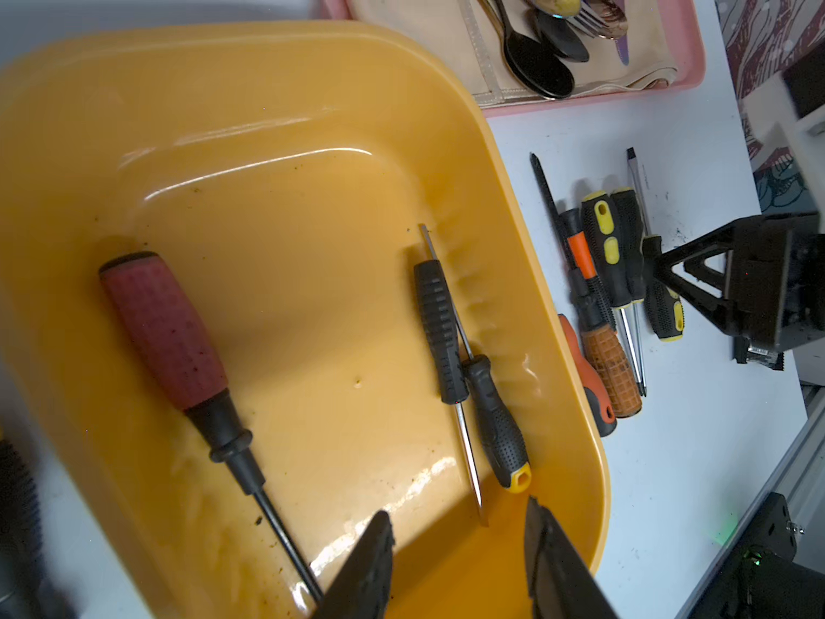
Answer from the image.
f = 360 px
Prompt: The gripper tips — how far from the storage box located at (292,84), in centimeters? No need to be exact. Answer in a sentence.
Response: Distance from the claw tips to the storage box located at (292,84) is estimated at 15 cm.

Prompt: Estimate the straight-line distance from the gripper tips to the red-handled screwdriver located at (165,329). Answer in centimeters. No need to be exact. Answer in a sentence.
Response: The Euclidean distance from the gripper fingertips to the red-handled screwdriver located at (165,329) is 12 cm.

